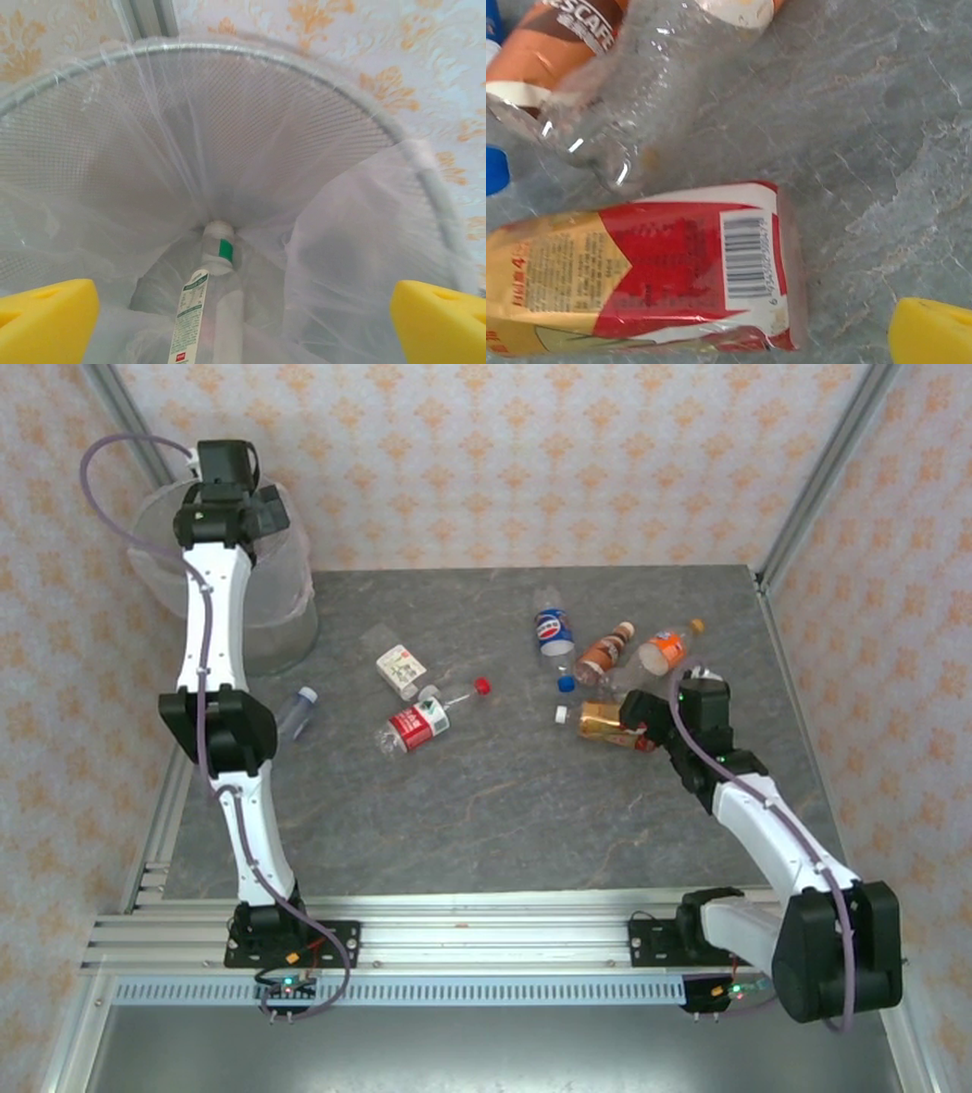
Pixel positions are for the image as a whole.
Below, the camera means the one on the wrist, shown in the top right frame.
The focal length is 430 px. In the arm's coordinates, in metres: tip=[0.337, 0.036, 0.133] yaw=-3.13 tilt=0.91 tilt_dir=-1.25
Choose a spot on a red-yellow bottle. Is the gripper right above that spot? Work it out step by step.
Red-yellow bottle: pixel (641, 281)
Spot straight below the gripper: (737, 322)
Error right in the image: about -0.035 m
Error up in the image: about 0.014 m
Image right, in the arm's axes = (cos(yaw), sin(yaw)) = (cos(-3.13), sin(-3.13)) = (-1.000, -0.012)
Image up, in the arm's axes = (-sin(yaw), cos(yaw)) = (0.012, -1.000)
Move = error right * image right + error up * image up = -0.035 * (-1.000, -0.012) + 0.014 * (0.012, -1.000) = (0.035, -0.014) m
Target = tip + move = (0.337, 0.036) + (0.035, -0.014) = (0.372, 0.022) m
Length of the move = sqrt(0.035^2 + (-0.014)^2) = 0.038 m
Lined up (within 0.02 m)? 0.038 >= 0.02, so no
